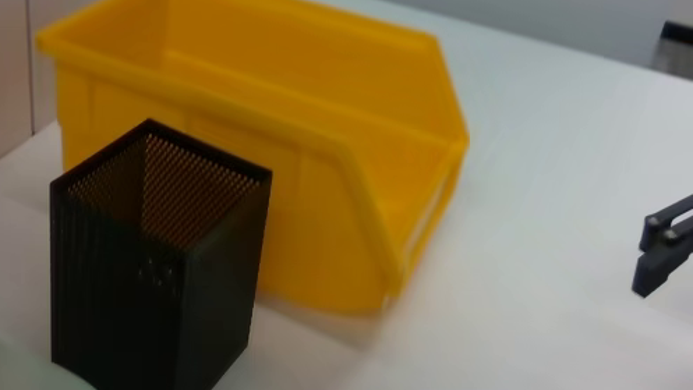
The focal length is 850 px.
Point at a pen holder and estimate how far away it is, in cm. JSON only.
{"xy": [158, 289], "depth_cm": 34.8}
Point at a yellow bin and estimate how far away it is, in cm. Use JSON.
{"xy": [261, 120], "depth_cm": 40.6}
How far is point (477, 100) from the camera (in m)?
0.69
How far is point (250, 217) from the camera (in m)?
0.37
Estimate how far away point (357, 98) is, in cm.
52.7
